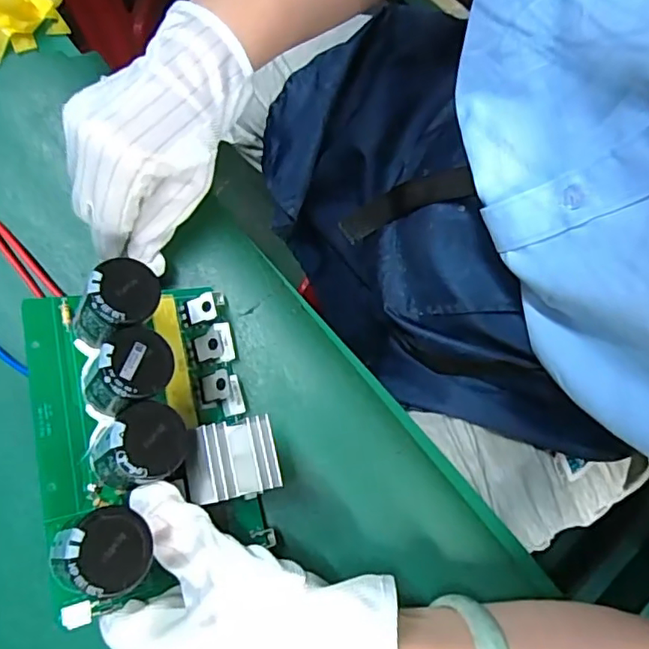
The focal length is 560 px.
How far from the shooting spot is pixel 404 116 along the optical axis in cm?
53.5

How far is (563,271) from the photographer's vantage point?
1.017 feet

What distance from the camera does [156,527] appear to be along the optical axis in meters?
0.262

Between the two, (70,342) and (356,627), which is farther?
(70,342)

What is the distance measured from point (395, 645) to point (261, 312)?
18.9 cm

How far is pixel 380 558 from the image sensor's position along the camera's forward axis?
1.082 ft

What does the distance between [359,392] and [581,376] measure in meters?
0.122

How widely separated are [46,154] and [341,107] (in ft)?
0.973

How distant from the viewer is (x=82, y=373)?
0.963ft

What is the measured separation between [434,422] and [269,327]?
0.171m

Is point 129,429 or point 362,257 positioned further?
point 362,257

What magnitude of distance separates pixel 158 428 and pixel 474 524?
0.635 ft

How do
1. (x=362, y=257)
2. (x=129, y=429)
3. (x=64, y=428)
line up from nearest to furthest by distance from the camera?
(x=129, y=429) < (x=64, y=428) < (x=362, y=257)

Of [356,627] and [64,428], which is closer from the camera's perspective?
[356,627]

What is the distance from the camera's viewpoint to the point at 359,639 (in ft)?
0.822

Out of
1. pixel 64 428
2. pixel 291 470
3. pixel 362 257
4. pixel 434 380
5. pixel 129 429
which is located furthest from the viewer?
pixel 362 257

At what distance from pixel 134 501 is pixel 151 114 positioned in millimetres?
194

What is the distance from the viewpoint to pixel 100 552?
0.228 meters

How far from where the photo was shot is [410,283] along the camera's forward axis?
473 millimetres

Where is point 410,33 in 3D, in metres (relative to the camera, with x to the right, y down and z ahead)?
(0.078, -0.269, 0.512)

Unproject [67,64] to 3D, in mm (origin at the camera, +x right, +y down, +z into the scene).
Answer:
(-179, -182, 373)

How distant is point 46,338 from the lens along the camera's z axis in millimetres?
290

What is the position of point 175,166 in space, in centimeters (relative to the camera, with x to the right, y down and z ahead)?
(-7.9, -8.4, 29.1)
